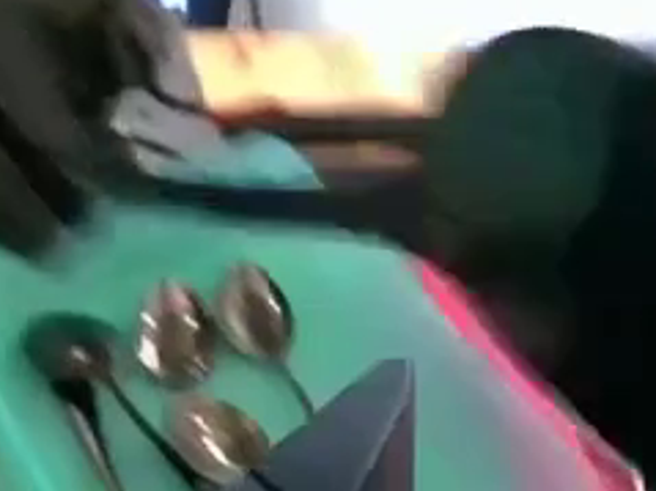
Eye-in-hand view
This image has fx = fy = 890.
Operator: Report the depth value at pixel x=201, y=426. I need it in millimetres. No need to be exact.
Robot: 416 millimetres
Operator: what is distance of pixel x=179, y=371 to the camera
I need it in millimetres. No need to be exact.
Robot: 438 millimetres
Operator: Tell me how much more distant pixel x=303, y=61 is than pixel x=53, y=218. I need it in millimetres. No need to be exact.
Robot: 515 millimetres
